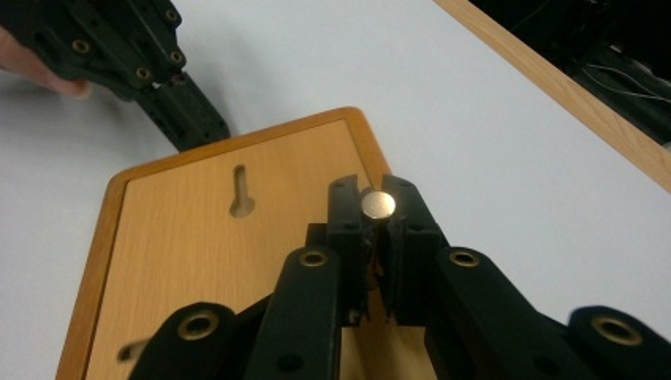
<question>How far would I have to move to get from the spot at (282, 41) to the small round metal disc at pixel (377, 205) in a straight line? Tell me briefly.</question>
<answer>Somewhere around 25.2 centimetres.</answer>
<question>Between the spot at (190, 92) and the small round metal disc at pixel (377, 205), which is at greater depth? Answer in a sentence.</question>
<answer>The spot at (190, 92) is the farther one.</answer>
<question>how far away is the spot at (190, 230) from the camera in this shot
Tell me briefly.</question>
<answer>Close to 12.1 centimetres.</answer>
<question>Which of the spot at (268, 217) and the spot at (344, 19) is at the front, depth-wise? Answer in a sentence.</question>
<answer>That would be the spot at (268, 217).</answer>
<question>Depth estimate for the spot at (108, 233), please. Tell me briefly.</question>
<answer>Depth: 12.8 centimetres.</answer>
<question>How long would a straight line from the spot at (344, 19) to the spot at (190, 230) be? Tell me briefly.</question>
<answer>About 28.6 centimetres.</answer>
